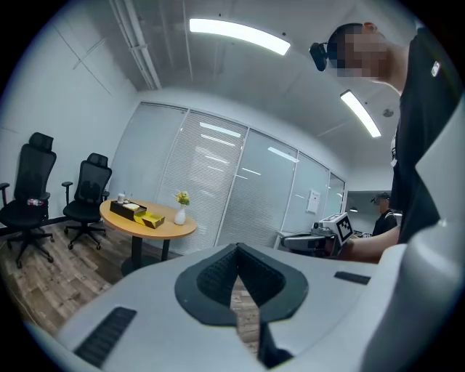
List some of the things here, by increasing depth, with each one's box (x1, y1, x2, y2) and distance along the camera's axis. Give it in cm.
- yellow box: [134, 211, 165, 229]; 79.7 cm
- white vase: [174, 205, 186, 225]; 95.3 cm
- yellow flower: [176, 191, 190, 206]; 97.8 cm

